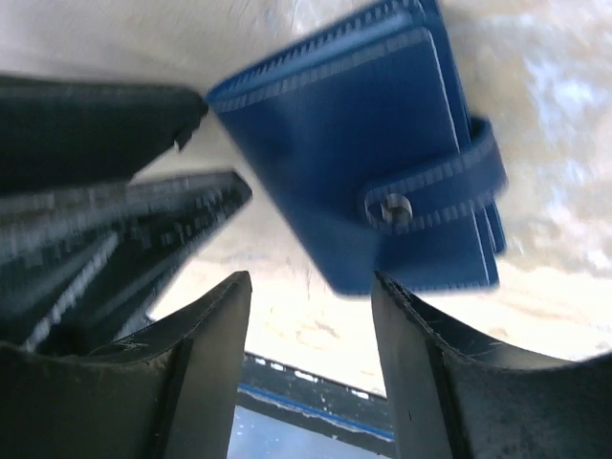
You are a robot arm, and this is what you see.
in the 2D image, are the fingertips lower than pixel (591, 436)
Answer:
no
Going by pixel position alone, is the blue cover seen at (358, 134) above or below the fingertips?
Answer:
above
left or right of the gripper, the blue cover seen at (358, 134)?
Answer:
right
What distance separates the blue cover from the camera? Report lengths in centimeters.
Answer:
about 11.0 cm
